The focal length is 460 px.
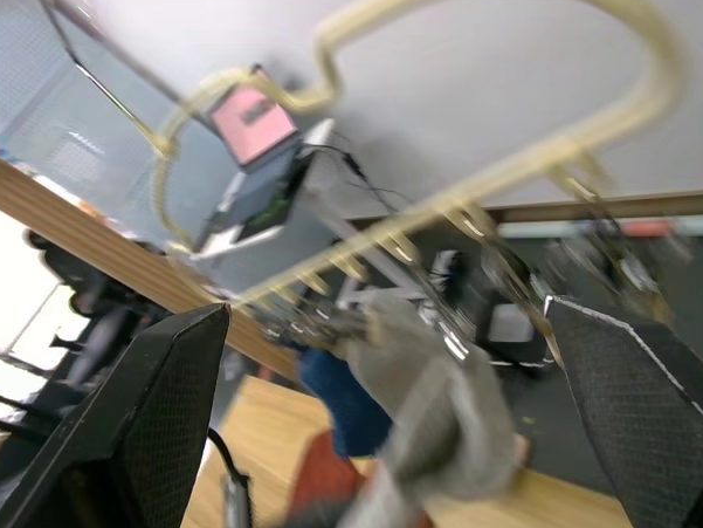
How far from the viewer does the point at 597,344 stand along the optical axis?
0.279 ft

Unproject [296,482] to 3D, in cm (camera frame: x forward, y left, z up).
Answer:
(50.1, 6.1, -24.1)

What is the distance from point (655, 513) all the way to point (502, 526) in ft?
1.03

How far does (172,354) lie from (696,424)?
0.08 metres

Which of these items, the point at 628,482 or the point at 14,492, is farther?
the point at 628,482

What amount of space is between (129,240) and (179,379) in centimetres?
51.8

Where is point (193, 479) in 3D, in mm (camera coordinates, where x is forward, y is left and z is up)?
(82, 29, -39)

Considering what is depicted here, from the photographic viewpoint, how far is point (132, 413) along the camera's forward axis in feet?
0.20

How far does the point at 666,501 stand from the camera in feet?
0.22

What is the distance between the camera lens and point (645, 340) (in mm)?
75

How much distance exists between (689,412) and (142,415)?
3.00 inches

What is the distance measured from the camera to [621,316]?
83mm

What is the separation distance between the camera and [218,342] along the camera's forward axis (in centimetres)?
9.8

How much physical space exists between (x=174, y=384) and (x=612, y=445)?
76mm

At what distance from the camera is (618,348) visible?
0.08 m

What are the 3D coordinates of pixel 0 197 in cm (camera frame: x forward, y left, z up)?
(46.7, 36.5, 6.9)

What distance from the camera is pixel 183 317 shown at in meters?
0.09

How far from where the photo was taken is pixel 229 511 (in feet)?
0.69

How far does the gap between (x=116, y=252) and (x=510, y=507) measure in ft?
1.57
